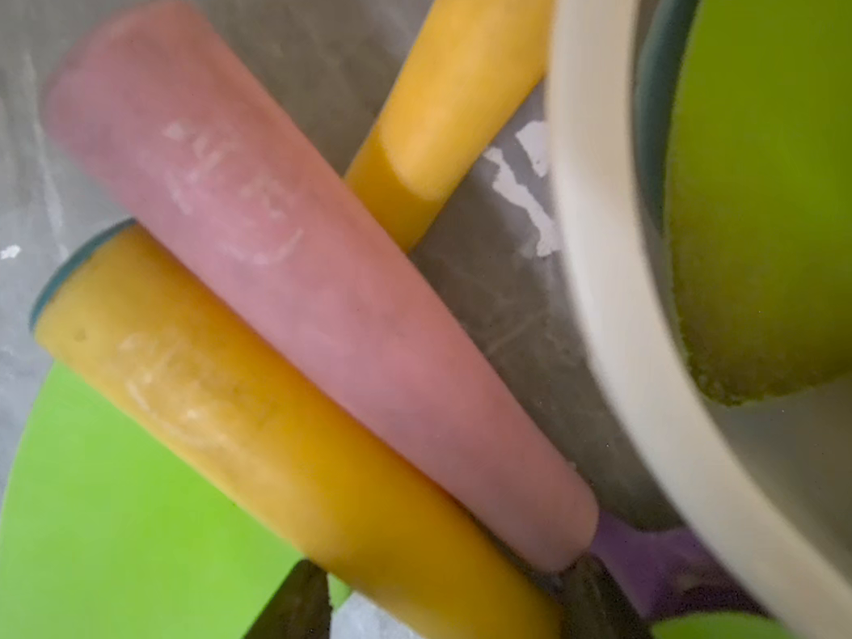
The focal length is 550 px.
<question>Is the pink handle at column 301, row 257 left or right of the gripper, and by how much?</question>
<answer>Close to 17 mm to the left.</answer>
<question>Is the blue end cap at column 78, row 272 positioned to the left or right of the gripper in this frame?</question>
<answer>Left for the blue end cap at column 78, row 272.</answer>
